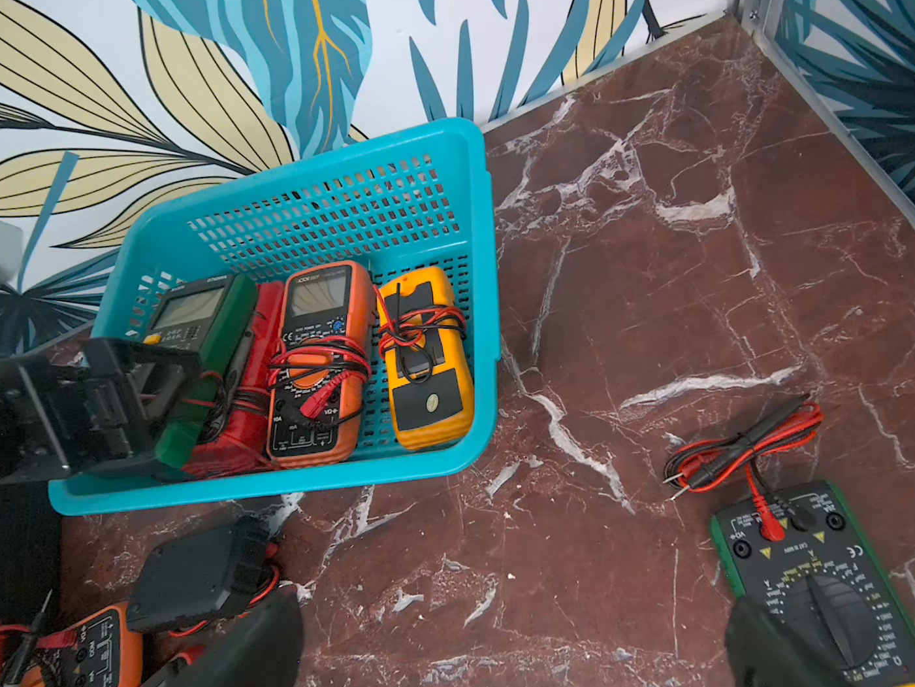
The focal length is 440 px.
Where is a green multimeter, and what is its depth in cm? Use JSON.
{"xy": [200, 319], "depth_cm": 36.9}
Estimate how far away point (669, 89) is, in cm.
44.2
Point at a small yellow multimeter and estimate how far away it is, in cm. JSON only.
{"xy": [418, 314], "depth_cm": 36.9}
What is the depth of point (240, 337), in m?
0.379
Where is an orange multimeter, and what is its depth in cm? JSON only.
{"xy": [318, 370], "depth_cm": 37.0}
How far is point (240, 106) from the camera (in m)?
0.432
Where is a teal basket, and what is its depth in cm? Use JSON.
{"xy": [388, 202], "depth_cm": 40.8}
